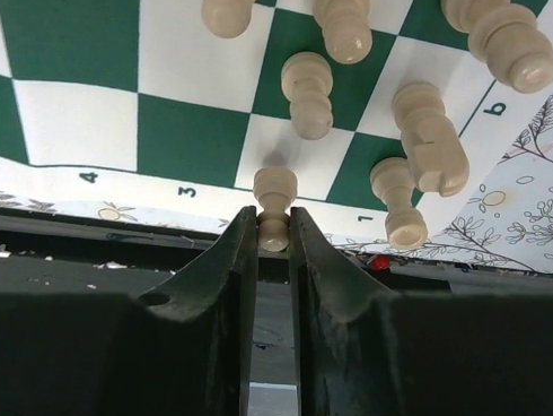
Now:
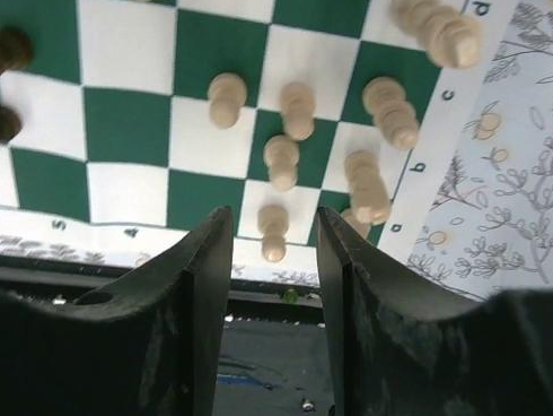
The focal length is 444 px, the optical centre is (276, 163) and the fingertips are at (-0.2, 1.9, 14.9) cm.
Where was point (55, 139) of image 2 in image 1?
out of view
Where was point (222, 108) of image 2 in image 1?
[223, 4]
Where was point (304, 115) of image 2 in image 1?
[357, 24]
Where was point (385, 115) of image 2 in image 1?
[491, 34]
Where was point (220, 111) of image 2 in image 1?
[219, 9]
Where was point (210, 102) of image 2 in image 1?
out of view
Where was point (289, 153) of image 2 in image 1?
[320, 79]
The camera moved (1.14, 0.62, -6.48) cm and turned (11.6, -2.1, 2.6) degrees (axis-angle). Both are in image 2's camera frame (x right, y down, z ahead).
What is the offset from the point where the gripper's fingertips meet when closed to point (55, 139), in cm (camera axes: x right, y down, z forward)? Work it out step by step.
Match in image 1: out of view, so can't triangulate
Estimated depth ≈ 20.0 cm
Right of the camera = (x − centre x) × depth / focal length = (55 − 276) × 20.0 / 444 = -10.0 cm
Down from the camera = (y − centre y) × depth / focal length = (139 − 163) × 20.0 / 444 = -1.1 cm
From the fingertips = (right, down, depth) − fingertips = (-10.0, -1.1, 20.0) − (-0.2, 1.9, 14.9) = (-9.8, -3.0, 5.1) cm
Between the fingers? no
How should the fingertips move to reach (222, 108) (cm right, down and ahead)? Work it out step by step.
Match in image 1: (223, 4)
Lens distortion: small
Corrected for the turn = (223, 4) rotated by (-11.6, 2.1, -2.6) degrees = (237, 102)
Shift in x = 237 − 222 = 15 px
Pixels from centre = 237 − 276 = -39 px
Depth = (focal length × move right − pixels from centre × move ahead) / shift = (444 × 1.14 − (-39) × (-6.48)) / 15 = (506.16 − 252.72) / 15 = 253.44 / 15 = 16.9 cm
Right of the camera = (x − centre x) × depth / focal length = (222 − 276) × 16.9 / 444 = -2.1 cm
Down from the camera = (y − centre y) × depth / focal length = (108 − 163) × 16.9 / 444 = -2.1 cm
From the fingertips = (right, down, depth) − fingertips = (-2.1, -2.1, 16.9) − (-0.2, 1.9, 14.9) = (-1.9, -4.0, 2.0) cm
Between the fingers? no
